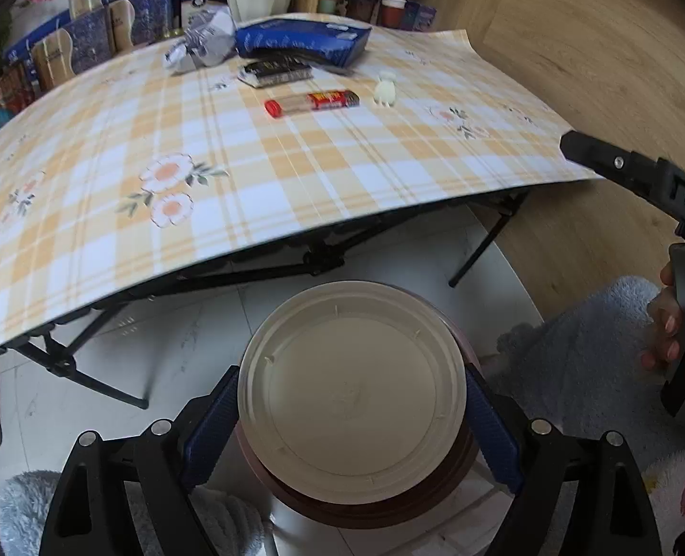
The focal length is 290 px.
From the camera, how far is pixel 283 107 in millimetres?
207

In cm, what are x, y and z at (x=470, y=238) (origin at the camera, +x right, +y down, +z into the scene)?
(40.3, -12.6, 86.3)

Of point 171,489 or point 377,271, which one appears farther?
point 377,271

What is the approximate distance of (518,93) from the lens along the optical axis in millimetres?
435

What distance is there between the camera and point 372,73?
0.971 feet

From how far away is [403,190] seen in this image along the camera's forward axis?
18.4cm

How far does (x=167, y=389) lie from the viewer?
518 mm

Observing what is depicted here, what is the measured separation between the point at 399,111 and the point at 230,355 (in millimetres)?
557

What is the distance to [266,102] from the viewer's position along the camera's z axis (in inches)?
8.08

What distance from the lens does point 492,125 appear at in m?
0.284

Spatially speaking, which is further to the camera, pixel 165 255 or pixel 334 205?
pixel 334 205

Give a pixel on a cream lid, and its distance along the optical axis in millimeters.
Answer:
[352,385], 107 millimeters

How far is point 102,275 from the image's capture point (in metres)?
0.120

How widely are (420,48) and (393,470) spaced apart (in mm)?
642

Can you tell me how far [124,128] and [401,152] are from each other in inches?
9.73

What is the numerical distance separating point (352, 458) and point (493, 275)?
85.1 cm

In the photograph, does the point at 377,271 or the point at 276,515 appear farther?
the point at 377,271

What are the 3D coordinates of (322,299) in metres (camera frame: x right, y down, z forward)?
(-0.008, 0.009, 0.117)
